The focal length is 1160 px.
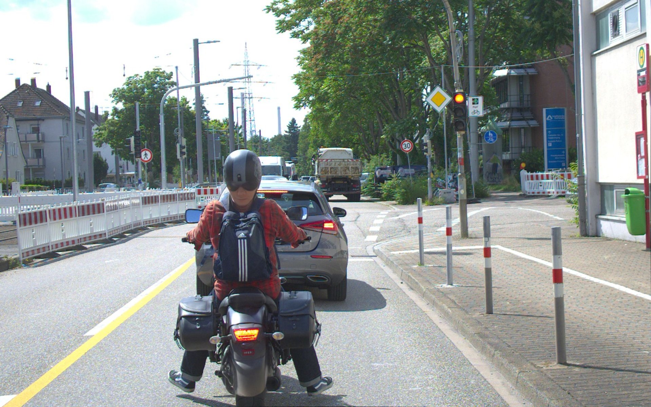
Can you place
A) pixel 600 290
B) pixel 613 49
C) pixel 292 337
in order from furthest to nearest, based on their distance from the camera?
pixel 613 49 → pixel 600 290 → pixel 292 337

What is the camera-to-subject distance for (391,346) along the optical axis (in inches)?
402

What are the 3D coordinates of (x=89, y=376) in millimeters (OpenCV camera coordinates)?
(-1768, 1327, 8765)

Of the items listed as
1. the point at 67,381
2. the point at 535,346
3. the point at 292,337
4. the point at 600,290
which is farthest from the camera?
the point at 600,290

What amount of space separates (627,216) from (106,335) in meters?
12.9

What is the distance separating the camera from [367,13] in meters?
55.4

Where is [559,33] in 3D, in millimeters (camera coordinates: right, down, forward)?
(10674, -7414, 52387)

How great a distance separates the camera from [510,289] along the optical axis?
45.4ft

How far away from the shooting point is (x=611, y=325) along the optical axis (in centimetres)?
1031

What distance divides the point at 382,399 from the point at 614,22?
1562 centimetres

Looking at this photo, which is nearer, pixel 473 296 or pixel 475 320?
pixel 475 320

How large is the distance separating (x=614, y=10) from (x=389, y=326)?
12.0m

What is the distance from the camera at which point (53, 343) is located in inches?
416

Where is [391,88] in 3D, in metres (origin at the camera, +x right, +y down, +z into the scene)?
(4.51, -7.33, 77.47)

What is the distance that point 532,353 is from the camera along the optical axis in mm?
9032

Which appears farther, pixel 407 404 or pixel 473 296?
pixel 473 296

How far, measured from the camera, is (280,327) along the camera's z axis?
670cm

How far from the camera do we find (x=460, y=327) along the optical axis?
1140 centimetres

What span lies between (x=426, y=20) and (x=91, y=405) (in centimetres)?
4738

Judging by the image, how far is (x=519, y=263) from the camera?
57.0ft

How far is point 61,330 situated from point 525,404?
5423mm

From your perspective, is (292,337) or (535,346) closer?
(292,337)

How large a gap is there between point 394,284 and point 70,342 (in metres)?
6.53
